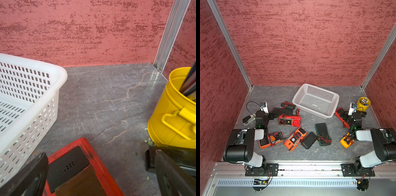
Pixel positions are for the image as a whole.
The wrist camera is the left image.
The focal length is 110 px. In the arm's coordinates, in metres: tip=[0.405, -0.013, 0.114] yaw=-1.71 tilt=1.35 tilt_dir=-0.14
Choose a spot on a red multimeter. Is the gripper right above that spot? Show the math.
Red multimeter: at (94, 159)
Where the gripper would land: (102, 185)
Gap right in the image ≈ -0.011 m
Gap up in the image ≈ 0.029 m
Image right, in the arm's axes = (cos(yaw), sin(yaw)) = (cos(-1.71), sin(-1.71)) = (-0.139, -0.990)
Image up, in the arm's axes = (-sin(yaw), cos(yaw)) = (0.990, -0.139)
Move = gap right × image right + gap up × image up = -0.011 × (-0.139, -0.990) + 0.029 × (0.990, -0.139) = (0.030, 0.007) m
Target = tip + move = (0.405, -0.013) + (0.030, 0.007) = (0.435, -0.006) m
Distance to move = √(0.030² + 0.007²) = 0.031 m
Lined up (within 0.02 m)? 0.031 ≥ 0.02, so no
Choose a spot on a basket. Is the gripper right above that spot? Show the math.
Basket: at (53, 94)
Where the gripper would land: (102, 185)
Gap right in the image ≈ -0.069 m
Gap up in the image ≈ 0.086 m
Image right, in the arm's axes = (cos(yaw), sin(yaw)) = (cos(-1.71), sin(-1.71)) = (-0.139, -0.990)
Image up, in the arm's axes = (-sin(yaw), cos(yaw)) = (0.990, -0.139)
Move = gap right × image right + gap up × image up = -0.069 × (-0.139, -0.990) + 0.086 × (0.990, -0.139) = (0.095, 0.056) m
Target = tip + move = (0.405, -0.013) + (0.095, 0.056) = (0.500, 0.043) m
Distance to move = √(0.095² + 0.056²) = 0.110 m
Lined up (within 0.02 m)? 0.110 ≥ 0.02, so no
